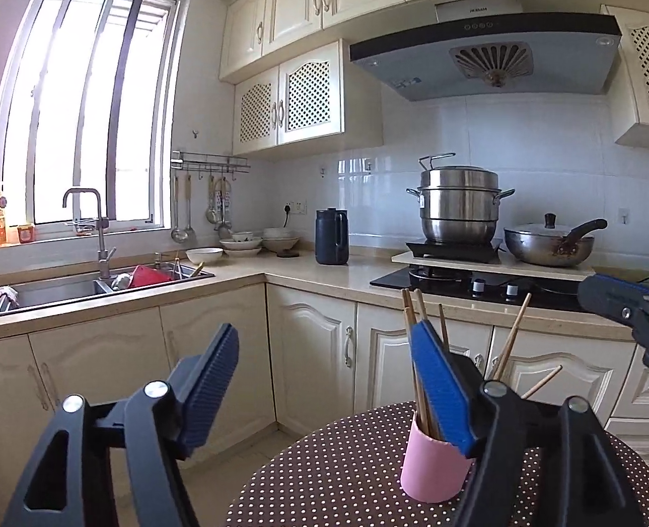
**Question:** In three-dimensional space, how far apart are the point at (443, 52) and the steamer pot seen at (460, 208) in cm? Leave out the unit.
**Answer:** 50.5

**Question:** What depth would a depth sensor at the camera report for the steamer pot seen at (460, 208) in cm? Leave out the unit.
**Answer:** 86.7

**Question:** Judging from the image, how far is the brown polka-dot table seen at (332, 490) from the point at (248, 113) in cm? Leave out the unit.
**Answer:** 164.3

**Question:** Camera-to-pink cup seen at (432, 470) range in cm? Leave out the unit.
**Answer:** 26.1

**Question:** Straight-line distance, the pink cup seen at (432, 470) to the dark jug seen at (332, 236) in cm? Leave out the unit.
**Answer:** 104.7

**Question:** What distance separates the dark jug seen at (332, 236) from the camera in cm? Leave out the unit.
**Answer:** 125.2

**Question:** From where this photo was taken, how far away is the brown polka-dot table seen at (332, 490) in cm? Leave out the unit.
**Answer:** 30.3

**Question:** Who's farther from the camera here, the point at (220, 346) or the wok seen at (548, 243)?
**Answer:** wok seen at (548, 243)

